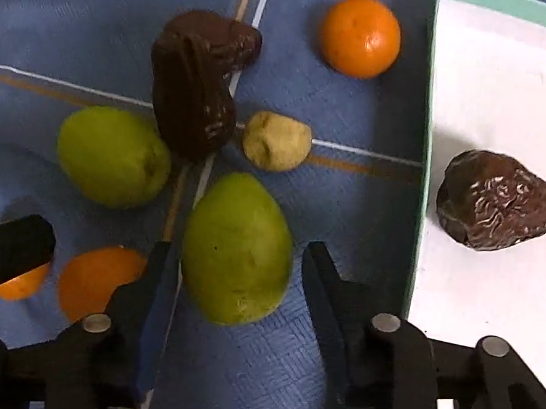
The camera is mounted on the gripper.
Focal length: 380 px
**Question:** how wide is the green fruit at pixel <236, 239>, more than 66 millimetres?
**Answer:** Nope

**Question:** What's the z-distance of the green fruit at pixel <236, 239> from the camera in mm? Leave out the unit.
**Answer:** 114

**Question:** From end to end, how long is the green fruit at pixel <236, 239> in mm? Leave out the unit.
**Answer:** 50

